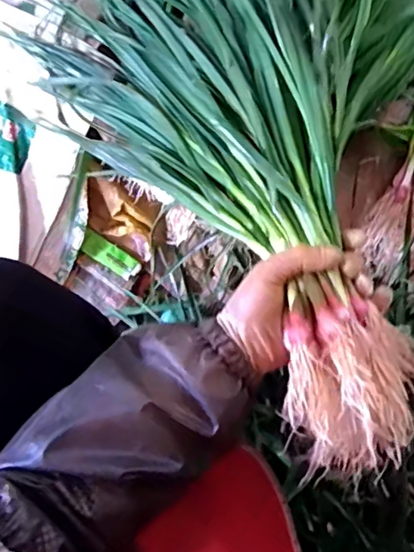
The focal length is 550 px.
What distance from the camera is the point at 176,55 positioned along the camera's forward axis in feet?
1.73

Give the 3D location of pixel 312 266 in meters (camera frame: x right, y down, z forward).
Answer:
(0.078, -0.008, 0.405)

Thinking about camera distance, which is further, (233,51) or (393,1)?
(393,1)

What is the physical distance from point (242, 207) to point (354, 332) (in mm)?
143

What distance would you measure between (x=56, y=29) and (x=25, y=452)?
1.720ft

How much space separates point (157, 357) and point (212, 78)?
25.8 centimetres

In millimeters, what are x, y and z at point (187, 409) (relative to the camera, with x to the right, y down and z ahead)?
(-13, 93, 393)

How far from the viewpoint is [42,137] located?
708 millimetres

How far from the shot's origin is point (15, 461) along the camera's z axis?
0.38 metres

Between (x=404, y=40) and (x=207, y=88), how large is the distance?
0.832 ft

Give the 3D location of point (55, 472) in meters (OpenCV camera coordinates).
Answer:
(-0.100, 0.130, 0.379)

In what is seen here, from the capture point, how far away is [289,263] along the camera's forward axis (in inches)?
16.08

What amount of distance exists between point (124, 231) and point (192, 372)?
41.1 cm

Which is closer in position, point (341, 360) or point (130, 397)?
point (341, 360)

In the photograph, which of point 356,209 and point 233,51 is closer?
point 233,51

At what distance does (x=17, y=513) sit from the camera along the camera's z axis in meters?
0.35

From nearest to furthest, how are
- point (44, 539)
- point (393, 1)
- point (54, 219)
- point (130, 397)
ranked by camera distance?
point (44, 539) < point (130, 397) < point (393, 1) < point (54, 219)

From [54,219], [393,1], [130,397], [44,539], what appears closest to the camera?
[44,539]

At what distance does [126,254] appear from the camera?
78.0 cm

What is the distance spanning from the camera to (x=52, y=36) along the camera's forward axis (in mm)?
676

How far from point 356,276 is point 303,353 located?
7.9 centimetres

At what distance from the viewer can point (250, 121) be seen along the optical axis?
0.47m

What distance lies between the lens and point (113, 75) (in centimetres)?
64.3
